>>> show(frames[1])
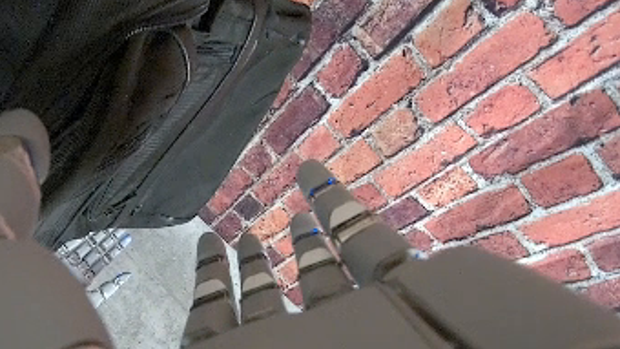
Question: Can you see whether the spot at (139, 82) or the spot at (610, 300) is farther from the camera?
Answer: the spot at (610, 300)

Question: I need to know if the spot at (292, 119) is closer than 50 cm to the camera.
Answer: nope

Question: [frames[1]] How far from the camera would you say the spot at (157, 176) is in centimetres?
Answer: approx. 44.7 cm

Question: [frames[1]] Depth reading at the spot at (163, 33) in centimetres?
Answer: approx. 21.6 cm

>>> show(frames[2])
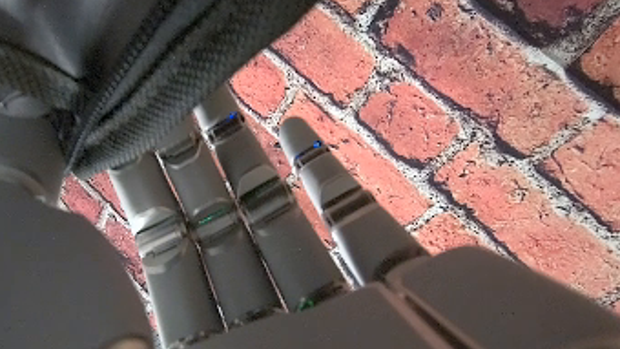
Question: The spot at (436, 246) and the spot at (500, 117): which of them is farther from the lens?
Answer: the spot at (436, 246)

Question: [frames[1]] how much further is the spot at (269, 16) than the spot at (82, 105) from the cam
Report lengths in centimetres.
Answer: approx. 21.7 cm

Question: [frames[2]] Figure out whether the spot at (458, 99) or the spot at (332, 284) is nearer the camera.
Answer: the spot at (332, 284)

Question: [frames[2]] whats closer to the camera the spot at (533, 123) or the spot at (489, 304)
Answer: the spot at (489, 304)

